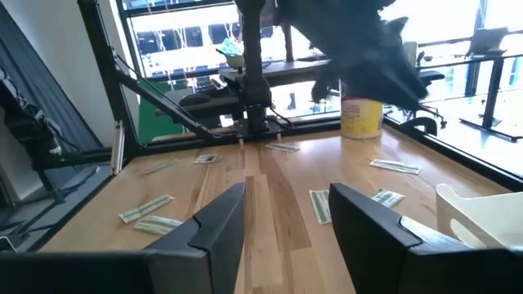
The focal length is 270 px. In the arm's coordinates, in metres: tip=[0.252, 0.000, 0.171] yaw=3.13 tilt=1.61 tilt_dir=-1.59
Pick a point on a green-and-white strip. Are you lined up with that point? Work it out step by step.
Green-and-white strip: at (135, 213)
Spot straight below the gripper: below the image
Gap right in the image ~ -0.268 m
Gap up in the image ~ 0.308 m
Image right, in the arm's axes = (cos(yaw), sin(yaw)) = (cos(3.13), sin(3.13)) = (-1.000, 0.012)
Image up, in the arm's axes = (-sin(yaw), cos(yaw)) = (-0.012, -1.000)
Move = gap right * image right + gap up * image up = -0.268 * (-1.000, 0.012) + 0.308 * (-0.012, -1.000) = (0.264, -0.311) m
Goal = tip + move = (0.252, 0.000) + (0.264, -0.311) = (0.516, -0.311) m
Length of the move = sqrt(0.264**2 + (-0.311)**2) = 0.408 m
Lined up (within 0.02 m)? 0.408 >= 0.02, so no
